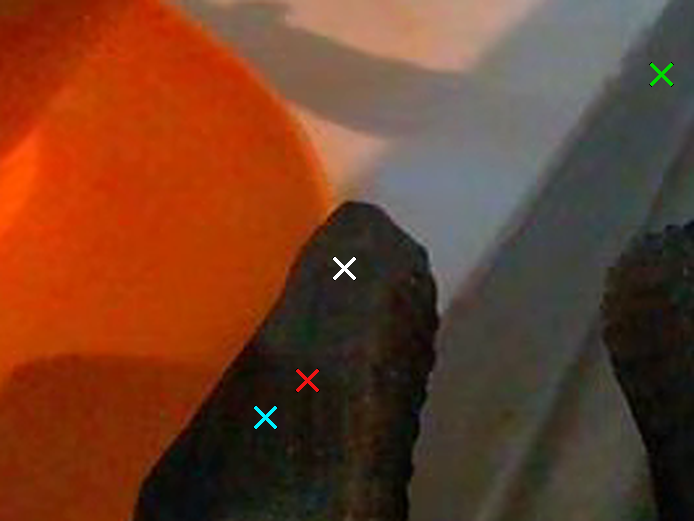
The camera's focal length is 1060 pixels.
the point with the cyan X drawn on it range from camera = 7.3 centimetres
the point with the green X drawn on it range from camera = 21.9 centimetres
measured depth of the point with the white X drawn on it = 9.1 centimetres
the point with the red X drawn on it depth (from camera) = 7.5 centimetres
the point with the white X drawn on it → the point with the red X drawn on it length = 1.8 centimetres
